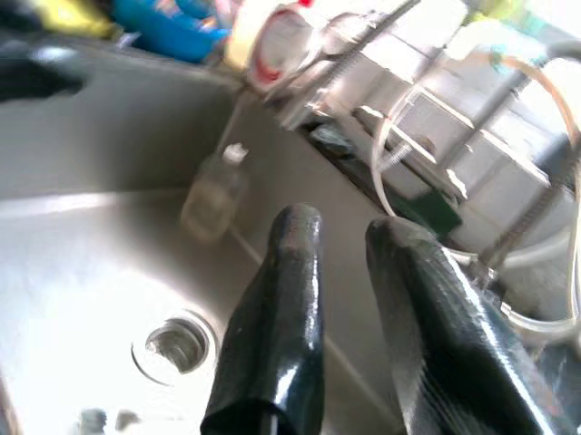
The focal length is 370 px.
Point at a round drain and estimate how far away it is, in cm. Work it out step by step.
Position in the image: (180, 344)
Endpoints: (139, 367), (210, 330)
Size in pixels = sqrt((210 - 139)^2 + (367 - 330)^2) = 80 px
True size: about 10.0 cm
Depth = focal length * true size / size in pixels = 370 * 10.0 / 80 = 46.2 cm
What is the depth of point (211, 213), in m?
0.57
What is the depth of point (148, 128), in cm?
50.6
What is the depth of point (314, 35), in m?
0.52
